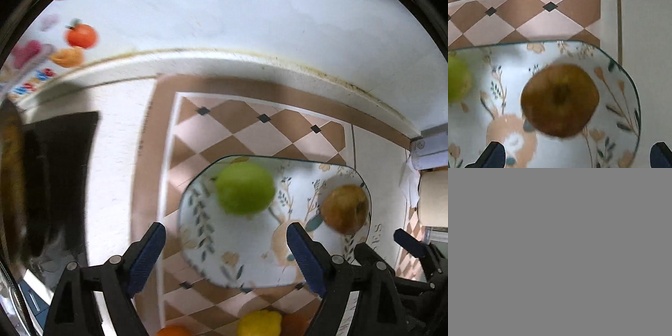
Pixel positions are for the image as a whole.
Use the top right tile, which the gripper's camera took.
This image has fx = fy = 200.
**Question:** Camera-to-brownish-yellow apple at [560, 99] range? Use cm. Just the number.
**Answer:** 14.7

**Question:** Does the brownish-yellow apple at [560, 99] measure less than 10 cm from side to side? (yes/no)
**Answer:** yes

